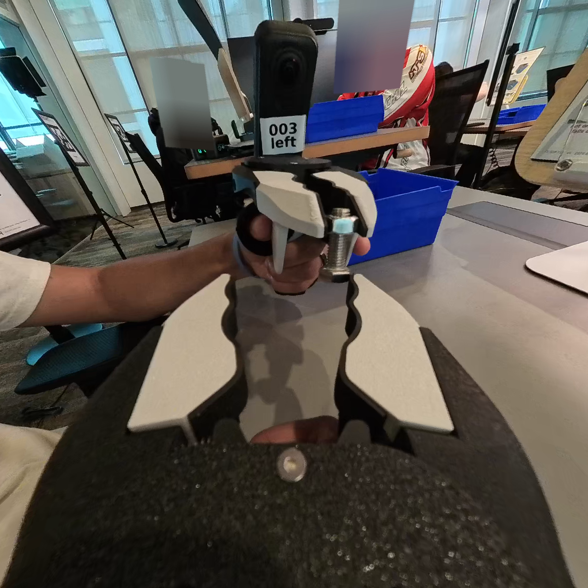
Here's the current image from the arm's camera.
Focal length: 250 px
Q1. Give the depth of the spot at pixel (273, 77) relative to the camera. Answer in mm. Write numbers in words.
A1. one hundred eighty millimetres

Q2. Between the spot at pixel (4, 260) and the spot at pixel (171, 35), which is further from where the shot was taken?
A2. the spot at pixel (171, 35)

Q3. What is the depth value of the spot at pixel (425, 250) (mm)? Write numbers in words.
A3. four hundred twenty-two millimetres

Q4. If I'm looking through this camera, how far away is the spot at pixel (237, 5) (mm)? Write numbers in words.
A4. three thousand five hundred ninety-seven millimetres

